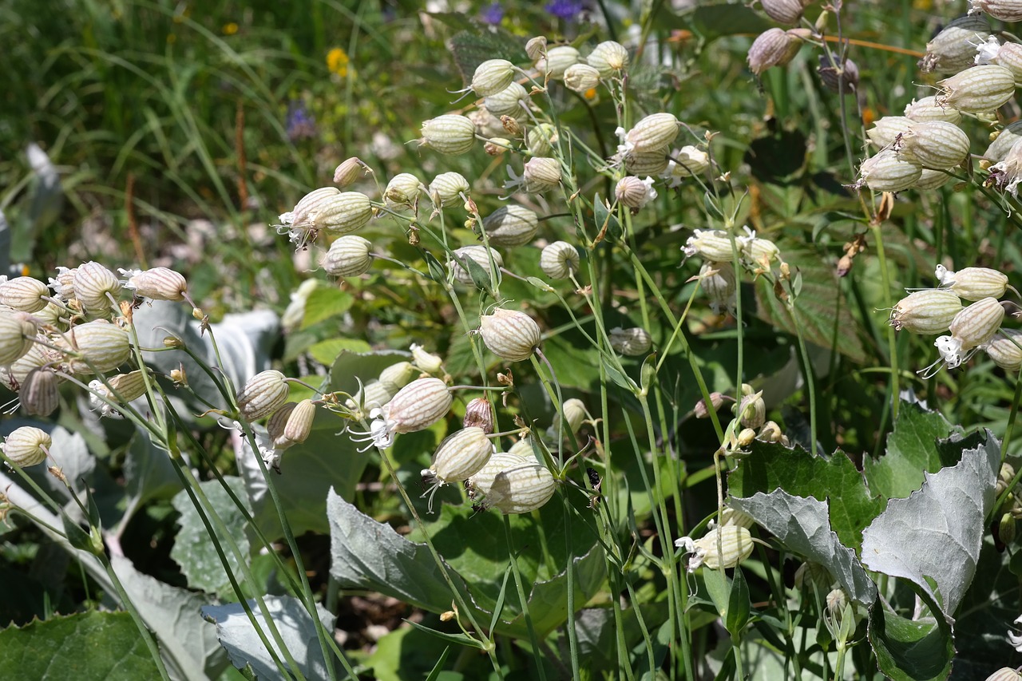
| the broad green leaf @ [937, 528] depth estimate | 31.4 cm |
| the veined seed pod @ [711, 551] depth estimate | 31.9 cm |
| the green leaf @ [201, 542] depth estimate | 45.4 cm |
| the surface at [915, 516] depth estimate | 31.3 cm |
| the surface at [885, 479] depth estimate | 35.5 cm |
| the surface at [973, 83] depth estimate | 31.7 cm |
